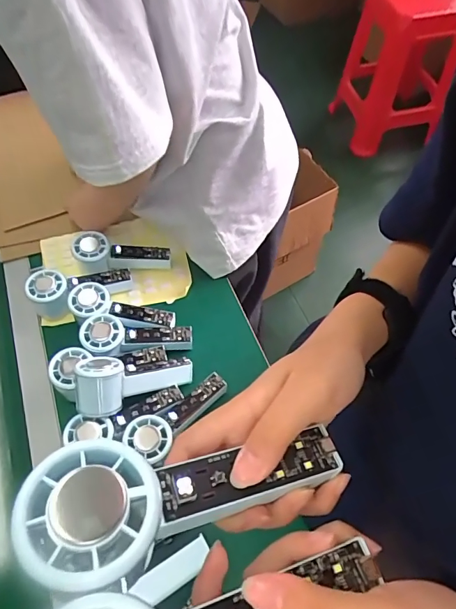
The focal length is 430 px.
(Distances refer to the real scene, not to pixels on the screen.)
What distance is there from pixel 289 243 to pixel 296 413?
1.052m

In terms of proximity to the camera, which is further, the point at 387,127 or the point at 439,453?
the point at 387,127

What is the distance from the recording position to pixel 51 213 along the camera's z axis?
727 mm

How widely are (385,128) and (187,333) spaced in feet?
5.171

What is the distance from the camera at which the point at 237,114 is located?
53.5 centimetres

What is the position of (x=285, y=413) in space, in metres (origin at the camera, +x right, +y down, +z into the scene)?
(0.028, 0.053, 0.207)

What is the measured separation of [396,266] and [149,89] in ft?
0.917

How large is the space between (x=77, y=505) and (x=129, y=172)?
1.015 ft

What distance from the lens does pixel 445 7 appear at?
1577 millimetres

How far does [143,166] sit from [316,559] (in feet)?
1.134

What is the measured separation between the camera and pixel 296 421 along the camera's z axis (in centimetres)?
20.6

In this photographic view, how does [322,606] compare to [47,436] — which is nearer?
[322,606]

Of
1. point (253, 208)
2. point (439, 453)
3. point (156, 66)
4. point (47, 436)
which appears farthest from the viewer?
point (253, 208)

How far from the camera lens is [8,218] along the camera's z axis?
77.0cm

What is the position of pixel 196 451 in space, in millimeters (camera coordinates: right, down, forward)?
(-16, 78, 225)

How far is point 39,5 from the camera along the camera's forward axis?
1.010 feet

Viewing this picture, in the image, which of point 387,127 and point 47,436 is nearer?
point 47,436

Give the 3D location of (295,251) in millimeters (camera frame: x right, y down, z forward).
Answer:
(200, -159, 1267)

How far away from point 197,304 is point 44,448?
0.947ft

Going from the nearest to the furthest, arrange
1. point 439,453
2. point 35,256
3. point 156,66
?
1. point 439,453
2. point 156,66
3. point 35,256

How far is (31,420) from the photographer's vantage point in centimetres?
58.3

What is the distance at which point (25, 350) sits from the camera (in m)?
0.619

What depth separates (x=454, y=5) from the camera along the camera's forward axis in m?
1.584
